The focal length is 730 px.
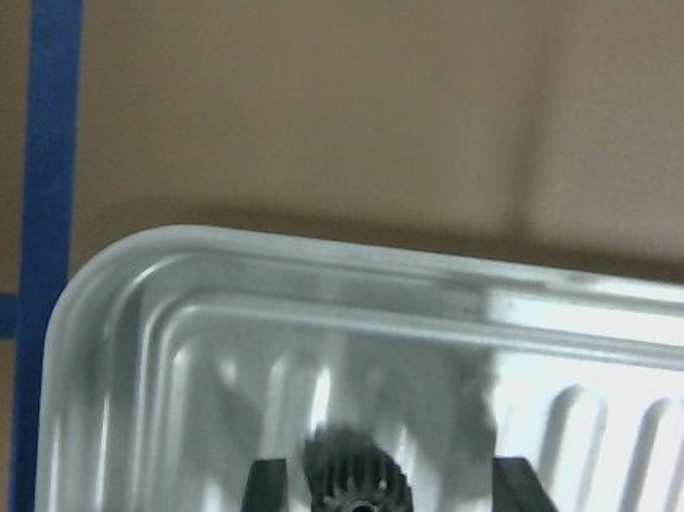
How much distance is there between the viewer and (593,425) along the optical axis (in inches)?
6.31

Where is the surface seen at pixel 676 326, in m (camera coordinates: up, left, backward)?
(-0.015, -0.070, -0.154)

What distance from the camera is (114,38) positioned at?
14.0 centimetres

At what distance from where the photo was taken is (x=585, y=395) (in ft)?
0.52

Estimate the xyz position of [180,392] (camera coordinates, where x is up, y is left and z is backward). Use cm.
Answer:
(-2.9, 3.4, -15.6)

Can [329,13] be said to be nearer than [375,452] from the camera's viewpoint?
Yes

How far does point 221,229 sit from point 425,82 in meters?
0.05

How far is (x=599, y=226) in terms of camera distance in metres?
0.15

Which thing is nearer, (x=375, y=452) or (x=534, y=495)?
(x=534, y=495)

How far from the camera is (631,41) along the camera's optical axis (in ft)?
0.47

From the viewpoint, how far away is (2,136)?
0.475 ft

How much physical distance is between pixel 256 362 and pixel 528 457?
0.06 meters

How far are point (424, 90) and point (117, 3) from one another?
61mm

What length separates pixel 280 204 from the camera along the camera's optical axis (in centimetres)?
14.9

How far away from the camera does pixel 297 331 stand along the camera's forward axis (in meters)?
0.15

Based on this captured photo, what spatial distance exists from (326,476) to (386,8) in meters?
0.10

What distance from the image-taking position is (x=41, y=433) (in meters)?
0.15

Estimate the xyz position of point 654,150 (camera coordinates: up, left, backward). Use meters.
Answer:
(0.021, -0.063, -0.147)

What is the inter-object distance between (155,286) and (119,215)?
1.6 centimetres

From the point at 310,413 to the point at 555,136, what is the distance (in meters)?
0.08
